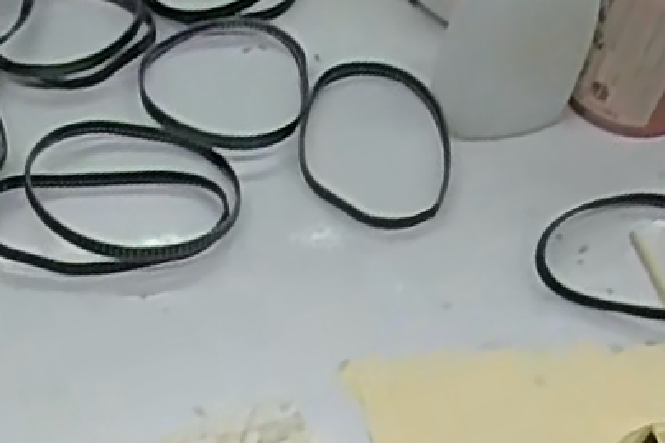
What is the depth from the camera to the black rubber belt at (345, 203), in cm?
32.7
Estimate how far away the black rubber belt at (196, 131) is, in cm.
33.9
